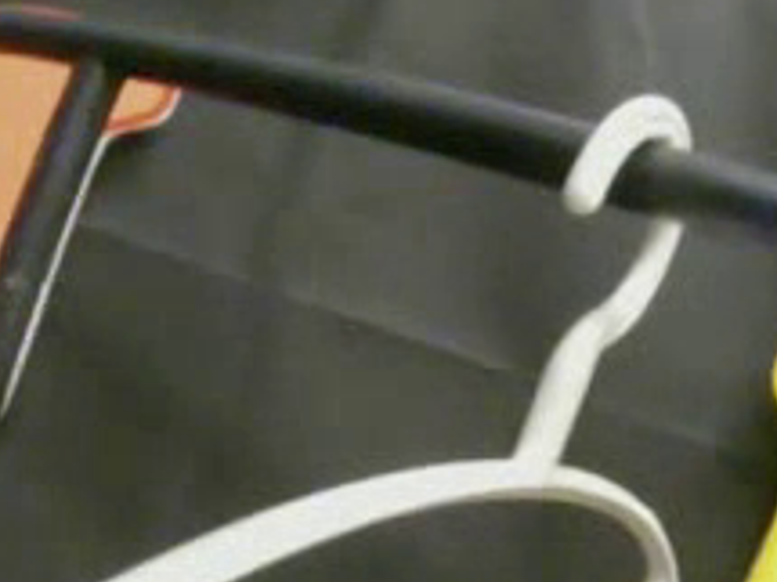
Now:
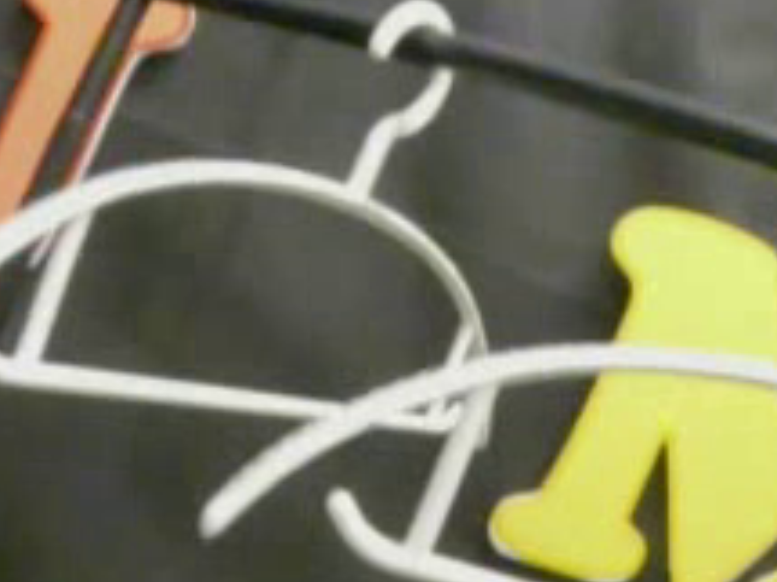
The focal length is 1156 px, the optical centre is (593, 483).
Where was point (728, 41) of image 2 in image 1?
out of view
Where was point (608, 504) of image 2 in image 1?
out of view
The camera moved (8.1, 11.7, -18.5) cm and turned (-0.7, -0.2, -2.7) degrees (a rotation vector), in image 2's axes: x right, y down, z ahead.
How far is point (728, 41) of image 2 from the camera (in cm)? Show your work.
Match in image 1: out of view, so can't triangulate
Depth by eye ≈ 73.3 cm
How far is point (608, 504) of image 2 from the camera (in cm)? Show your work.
Match in image 1: out of view, so can't triangulate
Depth by eye ≈ 77.1 cm
